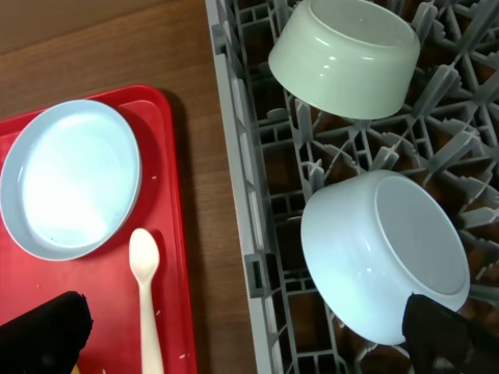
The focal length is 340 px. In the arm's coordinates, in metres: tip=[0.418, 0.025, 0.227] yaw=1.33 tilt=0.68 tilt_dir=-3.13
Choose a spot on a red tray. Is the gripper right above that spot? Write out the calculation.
Red tray: at (3, 282)
Where the gripper would land: (293, 277)
Error right in the image ≈ -0.340 m
Error up in the image ≈ -0.011 m
Image right, in the arm's axes = (cos(yaw), sin(yaw)) = (cos(1.33), sin(1.33)) = (0.238, 0.971)
Image up, in the arm's axes = (-sin(yaw), cos(yaw)) = (-0.971, 0.238)
Move = error right × image right + error up × image up = -0.340 × (0.238, 0.971) + (-0.011) × (-0.971, 0.238) = (-0.070, -0.333) m
Goal = tip + move = (0.418, 0.025) + (-0.070, -0.333) = (0.348, -0.308) m
Length of the move = √((-0.070)² + (-0.333)²) = 0.340 m
Lined up (within 0.02 m)? 0.340 ≥ 0.02, so no
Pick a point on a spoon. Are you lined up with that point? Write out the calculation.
Spoon: at (145, 250)
Where the gripper would land: (293, 277)
Error right in the image ≈ -0.153 m
Error up in the image ≈ 0.024 m
Image right, in the arm's axes = (cos(yaw), sin(yaw)) = (cos(1.33), sin(1.33)) = (0.238, 0.971)
Image up, in the arm's axes = (-sin(yaw), cos(yaw)) = (-0.971, 0.238)
Move = error right × image right + error up × image up = -0.153 × (0.238, 0.971) + 0.024 × (-0.971, 0.238) = (-0.060, -0.143) m
Goal = tip + move = (0.418, 0.025) + (-0.060, -0.143) = (0.358, -0.118) m
Length of the move = √((-0.060)² + (-0.143)²) = 0.155 m
Lined up (within 0.02 m)? 0.155 ≥ 0.02, so no
